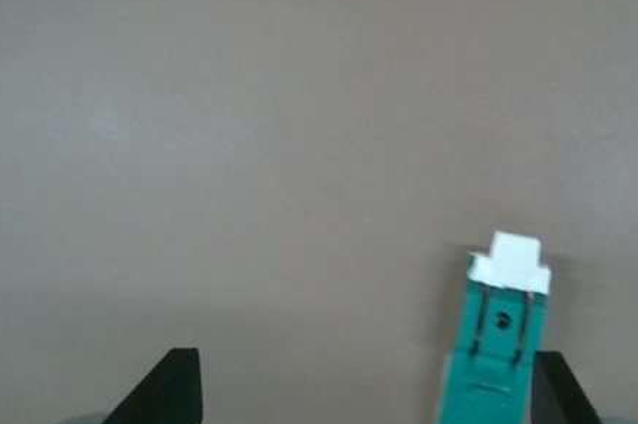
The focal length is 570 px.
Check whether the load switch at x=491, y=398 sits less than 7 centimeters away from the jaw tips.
No
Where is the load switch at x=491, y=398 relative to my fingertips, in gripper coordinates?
5.8 centimeters to the right; 6.9 centimeters down; 12.5 centimeters forward
